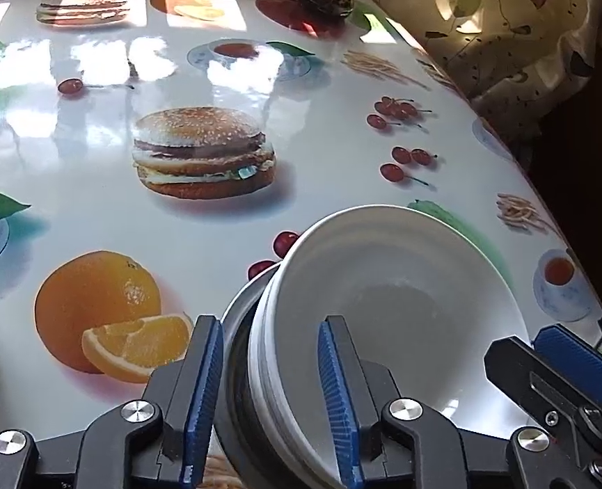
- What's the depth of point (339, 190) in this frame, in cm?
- 28.7 centimetres.
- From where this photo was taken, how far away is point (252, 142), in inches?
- 11.2 inches.
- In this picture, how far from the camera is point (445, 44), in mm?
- 577 millimetres.
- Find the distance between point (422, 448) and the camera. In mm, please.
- 70 millimetres.
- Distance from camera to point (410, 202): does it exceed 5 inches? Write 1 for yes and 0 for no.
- 1
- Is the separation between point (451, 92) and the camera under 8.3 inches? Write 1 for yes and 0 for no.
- 0
